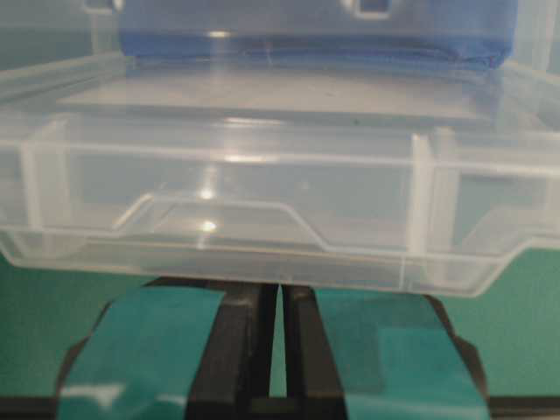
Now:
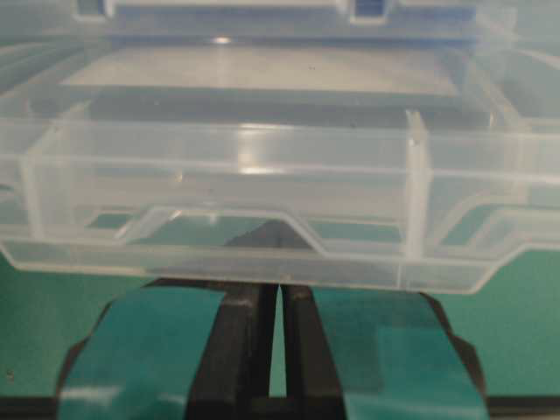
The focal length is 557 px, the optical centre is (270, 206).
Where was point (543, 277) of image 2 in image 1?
out of view
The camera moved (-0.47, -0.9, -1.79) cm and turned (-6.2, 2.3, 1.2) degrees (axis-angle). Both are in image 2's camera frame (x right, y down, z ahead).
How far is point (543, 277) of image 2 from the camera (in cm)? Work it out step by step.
In image 1: out of view, so can't triangulate
Depth ~ 29.4 cm
